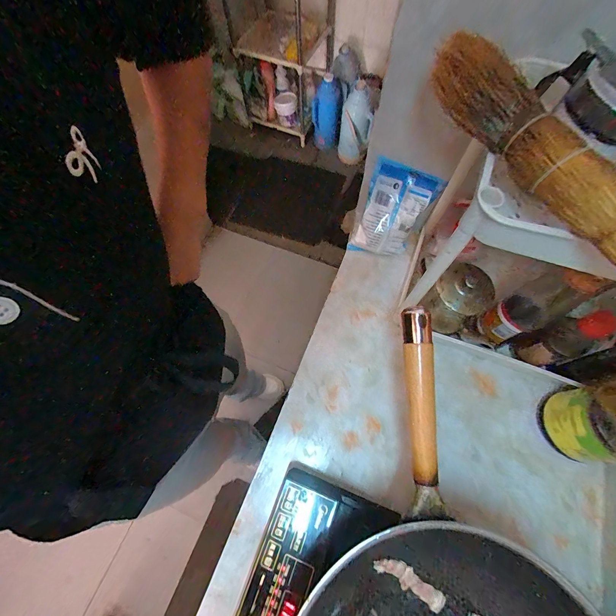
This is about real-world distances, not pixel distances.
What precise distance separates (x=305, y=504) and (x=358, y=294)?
331 mm

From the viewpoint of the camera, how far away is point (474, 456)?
0.443m

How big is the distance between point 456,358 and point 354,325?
0.174 metres

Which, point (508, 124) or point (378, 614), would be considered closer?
point (508, 124)

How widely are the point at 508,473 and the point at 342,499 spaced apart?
0.807 feet

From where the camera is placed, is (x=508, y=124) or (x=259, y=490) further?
(x=259, y=490)

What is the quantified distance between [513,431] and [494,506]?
0.112m

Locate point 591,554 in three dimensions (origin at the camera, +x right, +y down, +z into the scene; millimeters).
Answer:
(366, 319, 385)

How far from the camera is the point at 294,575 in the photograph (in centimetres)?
35.6

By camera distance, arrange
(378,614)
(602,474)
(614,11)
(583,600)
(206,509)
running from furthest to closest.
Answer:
(206,509), (602,474), (378,614), (583,600), (614,11)

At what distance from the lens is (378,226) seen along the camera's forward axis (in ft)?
1.761

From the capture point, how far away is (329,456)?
45.2 cm

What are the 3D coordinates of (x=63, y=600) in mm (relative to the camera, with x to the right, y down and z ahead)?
(-802, 958, 977)

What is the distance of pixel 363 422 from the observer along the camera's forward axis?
46.2cm

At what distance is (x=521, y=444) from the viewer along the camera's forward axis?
44.0cm

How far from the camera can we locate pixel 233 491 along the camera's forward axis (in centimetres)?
104.7

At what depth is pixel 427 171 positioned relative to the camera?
17.87 inches

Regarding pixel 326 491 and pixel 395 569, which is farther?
pixel 326 491

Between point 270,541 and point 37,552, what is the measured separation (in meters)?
1.253

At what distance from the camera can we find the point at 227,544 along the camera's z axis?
0.408 m

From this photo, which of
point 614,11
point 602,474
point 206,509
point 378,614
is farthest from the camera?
point 206,509

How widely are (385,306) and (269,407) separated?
30.64 inches

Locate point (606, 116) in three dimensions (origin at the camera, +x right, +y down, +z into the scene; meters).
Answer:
(0.225, -0.144, 0.224)
